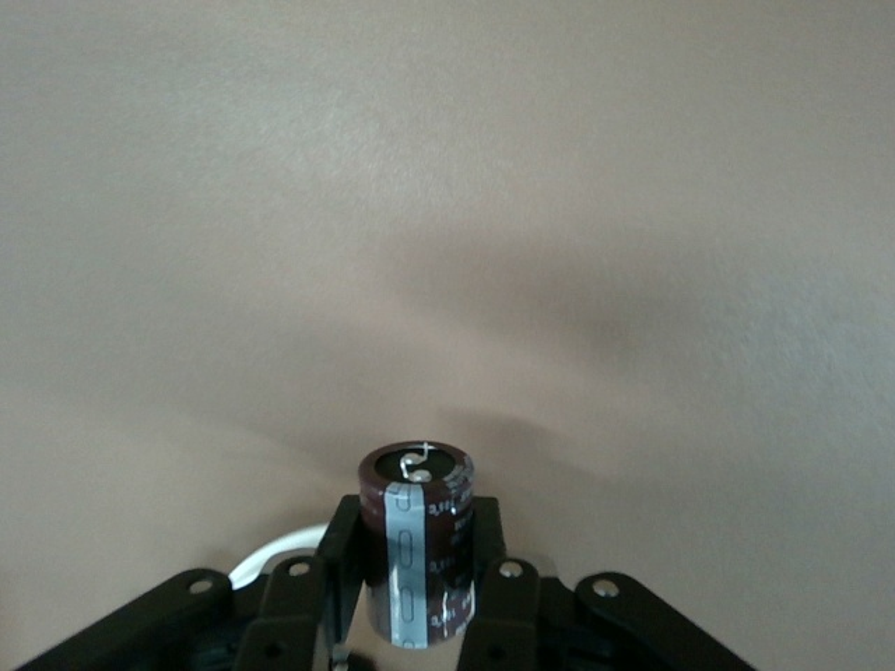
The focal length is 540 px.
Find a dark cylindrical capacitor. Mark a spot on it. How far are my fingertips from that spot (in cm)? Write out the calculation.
Where the fingertips would meet: pixel (417, 546), depth ≈ 16.4 cm
Dark cylindrical capacitor: pixel (414, 482), depth ≈ 13.2 cm
Forward = object depth - fingertip depth = 13.2 - 16.4 = -3.2 cm
Right of the fingertips ≈ 0.1 cm
Down from the fingertips ≈ -2.8 cm
Distance = √(forward² + right² + down²) = √((-3.2)² + 0.1² + (-2.8)²) = 4.3 cm
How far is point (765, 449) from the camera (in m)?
0.20
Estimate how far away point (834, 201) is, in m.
0.18
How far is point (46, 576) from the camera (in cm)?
24.2
